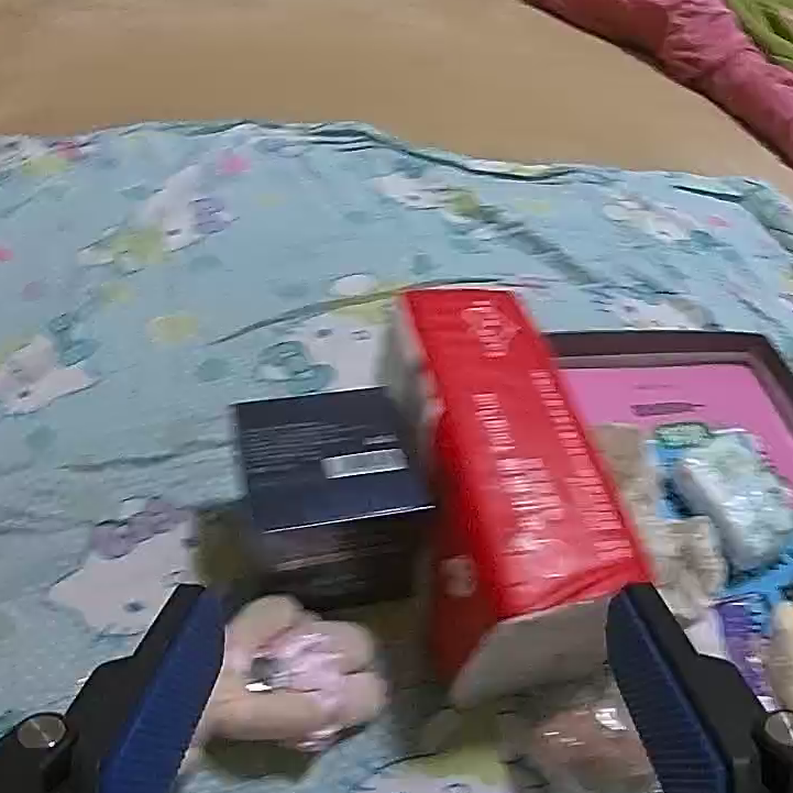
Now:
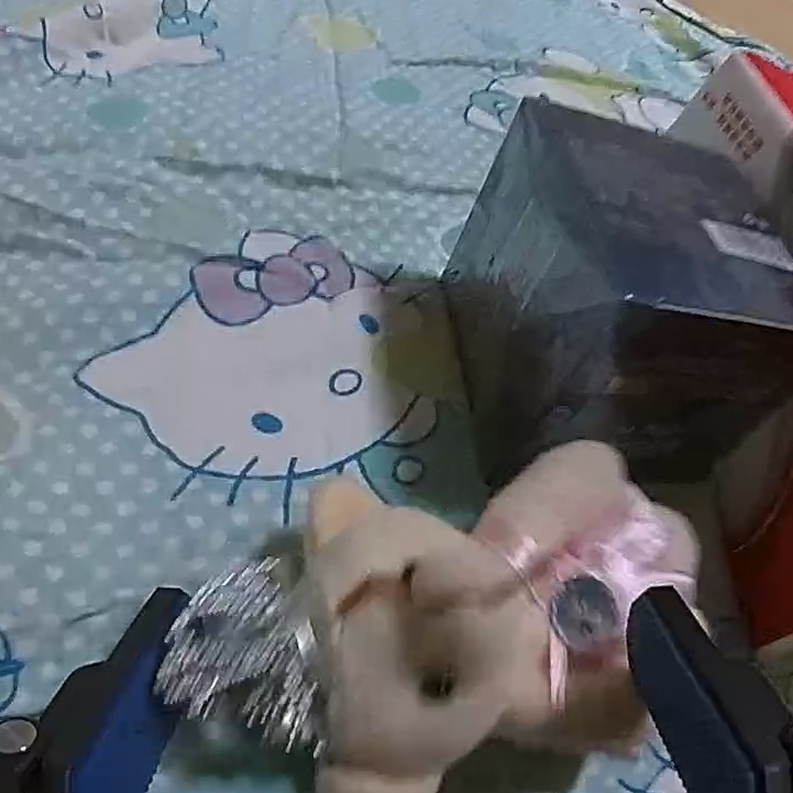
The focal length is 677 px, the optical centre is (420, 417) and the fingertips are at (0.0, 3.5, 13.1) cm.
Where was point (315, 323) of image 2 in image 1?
[158, 549]
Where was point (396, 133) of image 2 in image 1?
[208, 407]
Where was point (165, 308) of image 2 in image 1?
[82, 555]
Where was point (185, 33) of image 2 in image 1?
[77, 360]
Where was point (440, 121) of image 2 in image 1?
[241, 385]
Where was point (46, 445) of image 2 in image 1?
[33, 632]
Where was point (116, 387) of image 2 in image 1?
[62, 599]
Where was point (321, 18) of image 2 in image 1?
[163, 318]
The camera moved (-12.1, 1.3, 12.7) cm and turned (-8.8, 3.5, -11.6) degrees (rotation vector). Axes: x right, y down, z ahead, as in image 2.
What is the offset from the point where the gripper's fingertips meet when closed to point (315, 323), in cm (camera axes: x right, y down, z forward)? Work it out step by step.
In image 1: (158, 549)
Lens distortion: too large to triangulate
Depth by eye ≈ 16.9 cm
Right of the camera = (x − centre x) × depth ÷ focal length = (315 − 420) × 16.9 ÷ 677 = -2.6 cm
Down from the camera = (y − centre y) × depth ÷ focal length = (323 − 417) × 16.9 ÷ 677 = -2.3 cm
From the fingertips = (right, down, depth) − fingertips = (-2.6, -2.3, 16.9) − (0.0, 3.5, 13.1) = (-2.6, -5.8, 3.8) cm
Would closing now pinch that exact spot? no
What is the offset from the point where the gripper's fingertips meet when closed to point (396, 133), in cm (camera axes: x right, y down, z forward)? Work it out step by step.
In image 1: (208, 407)
Lens distortion: noticeable, but triangulation still works here
With the camera's turn undone = (208, 407) rotated by (8.8, -3.5, 11.6) degrees = (175, 252)
Shift in x = 175 − 396 = -221 px
Pixels from centre = 175 − 420 = -245 px
Depth = (focal length × move right − pixels from centre × move ahead) ÷ shift = (677 × (-12.1) − (-245) × 12.7) ÷ (-221) = (-8191.7 − (-3111.5)) ÷ (-221) = -5080.2 ÷ (-221) = 23.0 cm
Right of the camera ≈ -0.9 cm
Down from the camera ≈ -10.3 cm
From the fingertips = (right, down, depth) − fingertips = (-0.9, -10.3, 23.0) − (0.0, 3.5, 13.1) = (-0.9, -13.8, 9.9) cm
Would closing now pinch that exact spot? no
